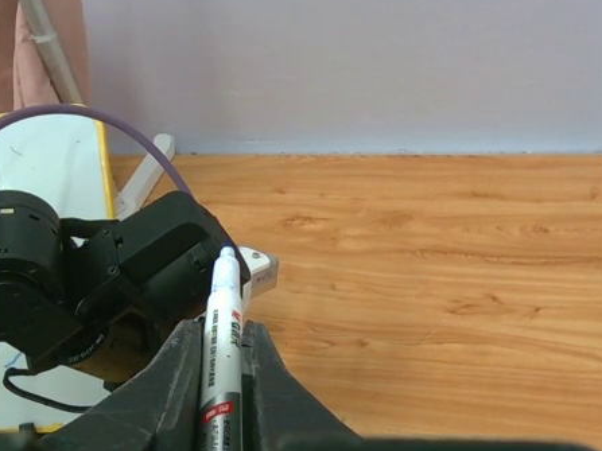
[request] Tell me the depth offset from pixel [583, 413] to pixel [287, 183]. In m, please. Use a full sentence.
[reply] The additional distance from the camera to pixel [287, 183], beyond pixel [583, 413], is 0.303 m.
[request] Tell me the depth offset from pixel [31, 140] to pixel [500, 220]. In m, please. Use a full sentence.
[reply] The additional distance from the camera to pixel [500, 220], beyond pixel [31, 140], is 0.211 m.
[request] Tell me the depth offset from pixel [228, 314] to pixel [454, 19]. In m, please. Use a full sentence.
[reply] The additional distance from the camera to pixel [454, 19], beyond pixel [228, 314], is 0.579 m.
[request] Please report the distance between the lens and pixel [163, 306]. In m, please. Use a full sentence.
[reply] In camera coordinates, pixel [163, 306] has a depth of 0.323 m.
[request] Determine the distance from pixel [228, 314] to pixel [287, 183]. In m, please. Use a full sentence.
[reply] Between pixel [228, 314] and pixel [287, 183], the distance is 0.647 m.
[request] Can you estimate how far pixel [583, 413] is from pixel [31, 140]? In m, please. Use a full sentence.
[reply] The real-world distance between pixel [31, 140] and pixel [583, 413] is approximately 0.509 m.
